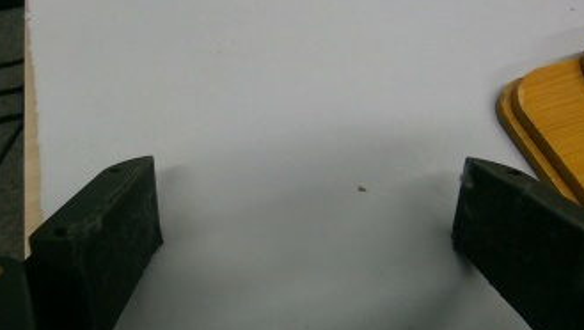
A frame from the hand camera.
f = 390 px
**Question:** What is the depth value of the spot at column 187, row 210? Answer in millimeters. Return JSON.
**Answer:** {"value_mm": 106}

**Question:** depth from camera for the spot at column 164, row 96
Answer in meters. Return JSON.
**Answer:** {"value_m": 0.123}

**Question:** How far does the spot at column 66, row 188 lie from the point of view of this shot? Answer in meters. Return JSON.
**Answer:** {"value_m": 0.107}

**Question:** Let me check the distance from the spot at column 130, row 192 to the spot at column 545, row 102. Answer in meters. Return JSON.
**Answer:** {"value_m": 0.117}

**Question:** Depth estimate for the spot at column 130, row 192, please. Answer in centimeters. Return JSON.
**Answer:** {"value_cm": 7.5}

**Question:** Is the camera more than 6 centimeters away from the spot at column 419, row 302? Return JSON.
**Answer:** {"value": true}

